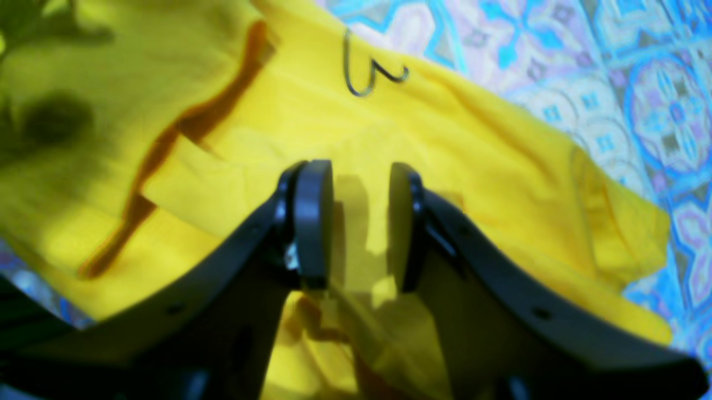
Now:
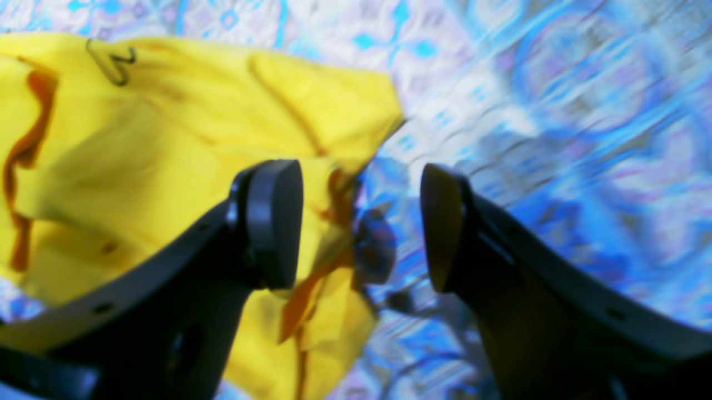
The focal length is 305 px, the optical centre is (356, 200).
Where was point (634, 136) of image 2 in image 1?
[684, 185]
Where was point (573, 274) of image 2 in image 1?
on the gripper
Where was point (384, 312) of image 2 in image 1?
hidden
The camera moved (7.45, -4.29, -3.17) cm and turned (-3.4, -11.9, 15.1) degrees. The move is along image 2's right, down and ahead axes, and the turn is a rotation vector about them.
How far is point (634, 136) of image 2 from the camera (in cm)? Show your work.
In image 1: (684, 185)
Lens distortion: small
Corrected for the turn = (684, 185) rotated by (3.4, 11.9, -15.1) degrees = (845, 35)
Disparity in x = 845 - 634 = 211 px
Pixels from centre = 845 - 356 = 489 px
Depth = (focal length × move right - pixels from centre × move ahead) / disparity = (305 × 7.45 - 489 × (-3.17)) / 211 = (2272.25 - (-1550.13)) / 211 = 3822.38 / 211 = 18.1 cm
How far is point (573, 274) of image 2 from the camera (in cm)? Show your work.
In image 1: it moves with the camera, so can't triangulate
Estimated depth ≈ 6.1 cm
